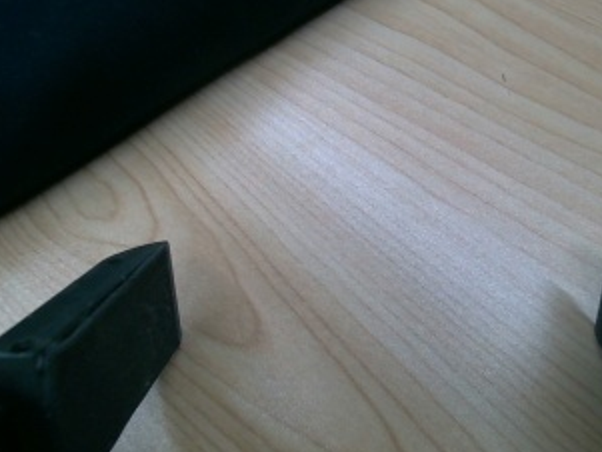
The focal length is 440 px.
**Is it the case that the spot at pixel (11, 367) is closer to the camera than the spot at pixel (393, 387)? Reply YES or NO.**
YES.

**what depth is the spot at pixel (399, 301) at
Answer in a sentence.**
The spot at pixel (399, 301) appears at a camera distance of 98 millimetres.

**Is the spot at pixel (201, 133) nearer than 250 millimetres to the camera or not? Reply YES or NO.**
YES.

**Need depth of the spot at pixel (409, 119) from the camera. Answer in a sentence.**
Relative to the camera, the spot at pixel (409, 119) sits at a depth of 121 millimetres.

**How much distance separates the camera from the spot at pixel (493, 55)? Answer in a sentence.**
Relative to the camera, the spot at pixel (493, 55) sits at a depth of 129 millimetres.

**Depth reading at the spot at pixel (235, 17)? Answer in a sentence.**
The spot at pixel (235, 17) lies at roughly 123 millimetres from the camera.

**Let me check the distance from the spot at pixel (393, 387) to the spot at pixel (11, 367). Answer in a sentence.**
The real-world distance between the spot at pixel (393, 387) and the spot at pixel (11, 367) is approximately 66 millimetres.

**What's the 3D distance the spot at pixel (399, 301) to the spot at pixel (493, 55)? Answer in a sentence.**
As the crow flies, the spot at pixel (399, 301) to the spot at pixel (493, 55) is 86 millimetres.

